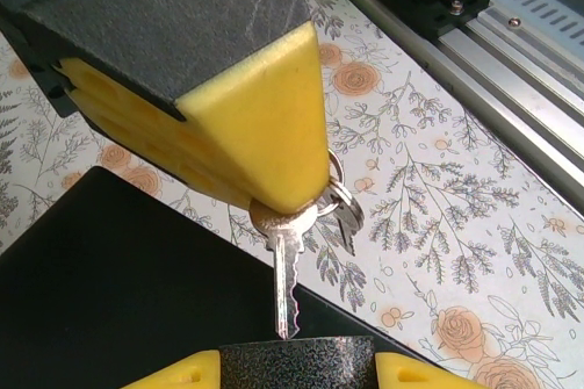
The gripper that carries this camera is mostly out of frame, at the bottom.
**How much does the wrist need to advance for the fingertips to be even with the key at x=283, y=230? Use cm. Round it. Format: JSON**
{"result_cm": 2}

